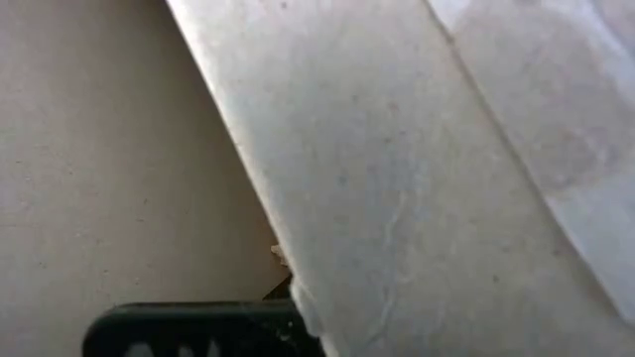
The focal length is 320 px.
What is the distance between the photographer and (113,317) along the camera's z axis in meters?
0.036

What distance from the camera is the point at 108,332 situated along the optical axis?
0.035m

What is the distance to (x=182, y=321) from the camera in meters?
0.035
